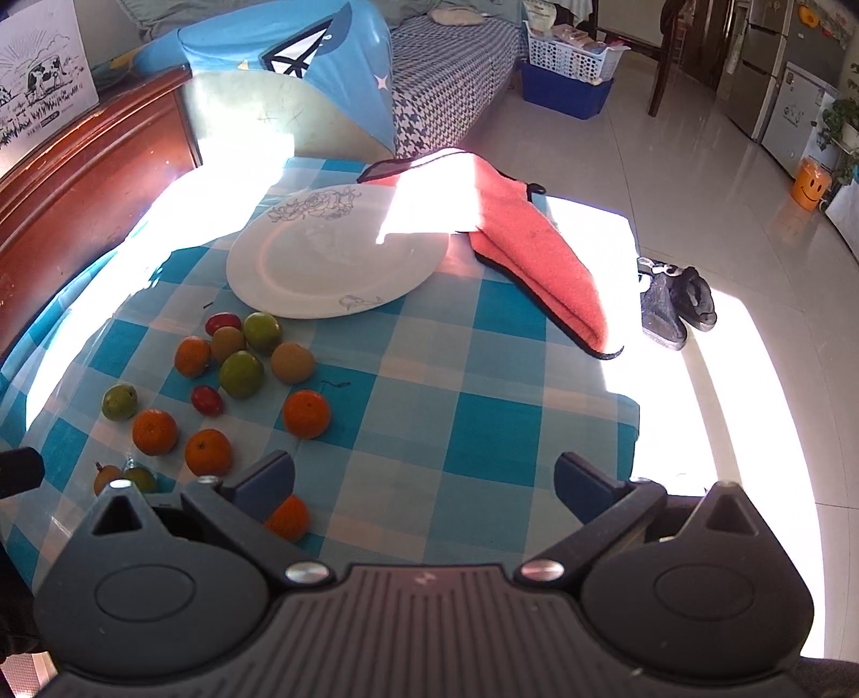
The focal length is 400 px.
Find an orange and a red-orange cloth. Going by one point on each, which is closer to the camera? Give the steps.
Orange: pixel (305, 408), depth ≈ 23.7 cm
Red-orange cloth: pixel (514, 236), depth ≈ 31.4 cm
Depths: 23.7 < 31.4
Closer: orange
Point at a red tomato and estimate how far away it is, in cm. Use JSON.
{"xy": [219, 321], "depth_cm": 28.9}
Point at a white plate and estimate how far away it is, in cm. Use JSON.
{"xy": [314, 255], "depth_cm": 35.3}
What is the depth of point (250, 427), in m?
0.252
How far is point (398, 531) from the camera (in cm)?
21.8
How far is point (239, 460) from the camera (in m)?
0.238
